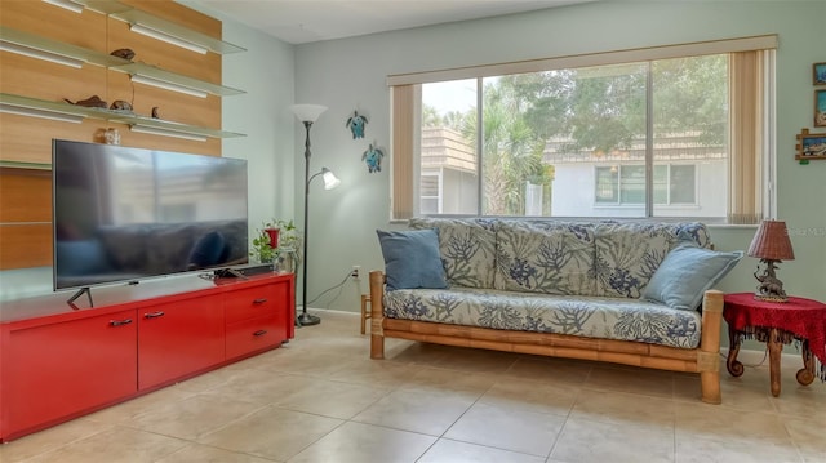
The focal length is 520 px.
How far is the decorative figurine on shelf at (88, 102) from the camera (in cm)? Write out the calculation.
Opposite edges: (62, 100), (106, 102)
Real size ~ 25.4 cm
Size in pixels = sqrt((106 - 62)**2 + (102 - 100)**2) = 44 px
Distance from the camera = focal length * real size / size in pixels = 520 * 25.4 / 44 = 300.2 cm
